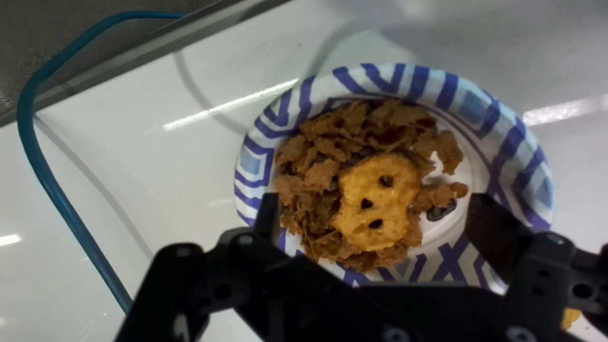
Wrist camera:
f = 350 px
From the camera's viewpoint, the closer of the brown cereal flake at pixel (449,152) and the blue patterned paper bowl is the blue patterned paper bowl.
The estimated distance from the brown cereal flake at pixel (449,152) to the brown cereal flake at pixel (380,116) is 4 cm.
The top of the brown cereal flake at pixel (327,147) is 2 cm above the work surface.
